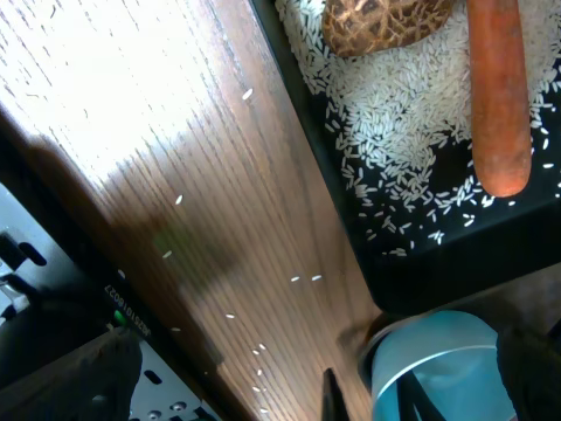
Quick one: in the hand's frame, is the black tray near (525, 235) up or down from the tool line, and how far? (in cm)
4.9 centimeters down.
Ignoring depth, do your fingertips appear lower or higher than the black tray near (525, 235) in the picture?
Lower.
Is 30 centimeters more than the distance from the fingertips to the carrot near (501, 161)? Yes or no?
Yes.
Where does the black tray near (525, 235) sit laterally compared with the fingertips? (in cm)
13.3 centimeters to the right.
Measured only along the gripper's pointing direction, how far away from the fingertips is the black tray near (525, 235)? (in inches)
5.6 inches.
